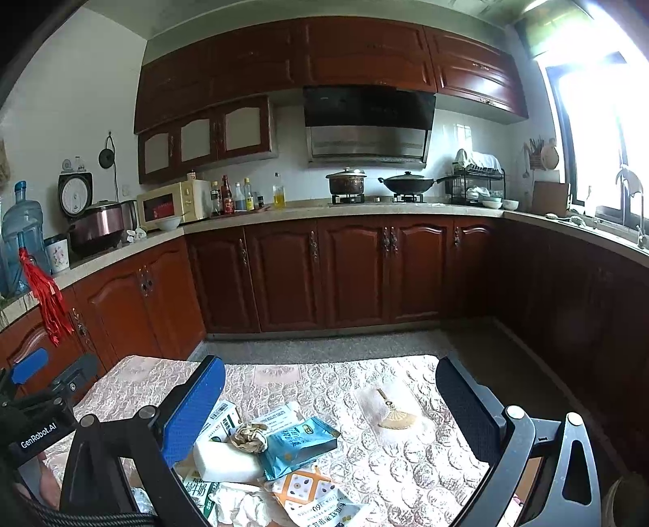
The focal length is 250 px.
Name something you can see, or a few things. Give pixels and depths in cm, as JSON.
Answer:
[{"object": "foam block", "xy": [225, 462], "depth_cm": 24.1}, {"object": "small fan-shaped ornament", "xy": [395, 417], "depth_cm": 36.7}, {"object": "blue bag", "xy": [295, 444], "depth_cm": 27.8}, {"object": "orange-patterned packet", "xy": [308, 492], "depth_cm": 23.1}, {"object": "cup", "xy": [248, 436], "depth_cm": 28.1}]

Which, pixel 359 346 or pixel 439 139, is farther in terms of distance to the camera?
pixel 439 139

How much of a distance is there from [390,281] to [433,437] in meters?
1.182

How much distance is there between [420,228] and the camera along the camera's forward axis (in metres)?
1.337

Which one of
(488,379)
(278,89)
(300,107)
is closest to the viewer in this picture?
(488,379)

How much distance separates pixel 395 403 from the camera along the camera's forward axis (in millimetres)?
397

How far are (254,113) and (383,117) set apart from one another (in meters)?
0.869

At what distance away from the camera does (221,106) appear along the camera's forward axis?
1.262 meters

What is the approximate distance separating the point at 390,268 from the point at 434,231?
0.347 m

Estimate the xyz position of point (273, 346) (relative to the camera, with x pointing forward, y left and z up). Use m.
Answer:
(1.487, 0.325, -0.376)

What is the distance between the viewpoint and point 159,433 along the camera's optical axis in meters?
0.059

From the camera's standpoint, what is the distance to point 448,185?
1.763 m

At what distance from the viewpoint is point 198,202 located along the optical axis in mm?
1456

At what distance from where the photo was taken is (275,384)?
18.49 inches

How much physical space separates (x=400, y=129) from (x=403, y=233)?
87.9 centimetres

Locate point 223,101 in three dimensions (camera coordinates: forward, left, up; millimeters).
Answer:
(1211, 676, 1213)

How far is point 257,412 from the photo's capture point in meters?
0.396
